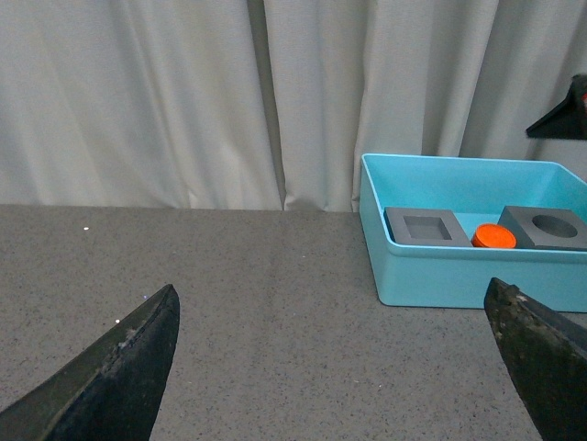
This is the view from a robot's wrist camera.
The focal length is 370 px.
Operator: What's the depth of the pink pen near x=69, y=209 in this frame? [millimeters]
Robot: Pink pen not visible
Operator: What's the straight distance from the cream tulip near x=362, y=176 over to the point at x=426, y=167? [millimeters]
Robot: Can't see any cream tulip
